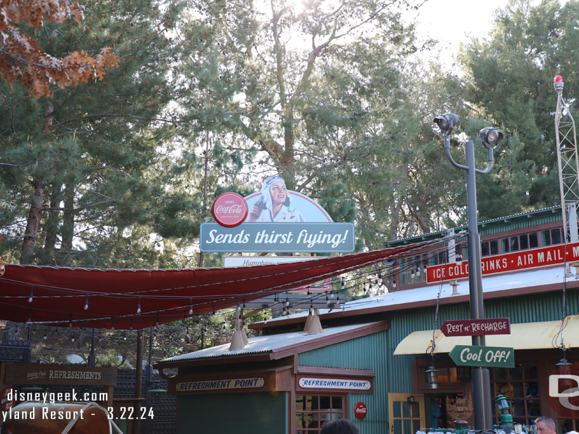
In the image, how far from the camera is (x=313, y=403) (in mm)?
13483

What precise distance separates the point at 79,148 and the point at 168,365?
5704 mm

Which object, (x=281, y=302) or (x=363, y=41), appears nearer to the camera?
(x=281, y=302)

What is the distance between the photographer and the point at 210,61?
19.1 m

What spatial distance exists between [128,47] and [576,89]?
20.0 meters

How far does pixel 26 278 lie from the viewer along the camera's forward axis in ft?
30.2

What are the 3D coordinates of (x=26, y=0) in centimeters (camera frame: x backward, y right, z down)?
(-692, -281, -231)

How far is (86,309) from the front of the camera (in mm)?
10370

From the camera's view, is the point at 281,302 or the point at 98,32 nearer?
the point at 281,302

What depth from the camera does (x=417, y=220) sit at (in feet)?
102

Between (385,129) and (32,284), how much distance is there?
1867 centimetres

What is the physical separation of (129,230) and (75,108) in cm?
594

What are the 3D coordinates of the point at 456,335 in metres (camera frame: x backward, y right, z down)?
(-7.96, 2.04, 1.44)

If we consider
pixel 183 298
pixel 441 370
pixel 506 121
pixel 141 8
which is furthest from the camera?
pixel 506 121

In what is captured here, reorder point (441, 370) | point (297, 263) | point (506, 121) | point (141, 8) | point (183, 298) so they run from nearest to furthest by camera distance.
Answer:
1. point (297, 263)
2. point (183, 298)
3. point (441, 370)
4. point (141, 8)
5. point (506, 121)

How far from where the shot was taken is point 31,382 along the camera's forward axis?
13.2 metres

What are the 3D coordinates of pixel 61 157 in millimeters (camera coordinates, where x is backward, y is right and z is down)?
(-13642, -4787, -1243)

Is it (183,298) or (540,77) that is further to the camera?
(540,77)

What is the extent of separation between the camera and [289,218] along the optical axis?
48.5 feet

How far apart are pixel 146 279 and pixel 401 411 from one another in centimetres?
684

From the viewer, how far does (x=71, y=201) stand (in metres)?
19.4

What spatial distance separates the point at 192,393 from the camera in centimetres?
1534

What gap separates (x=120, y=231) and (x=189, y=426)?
702 centimetres
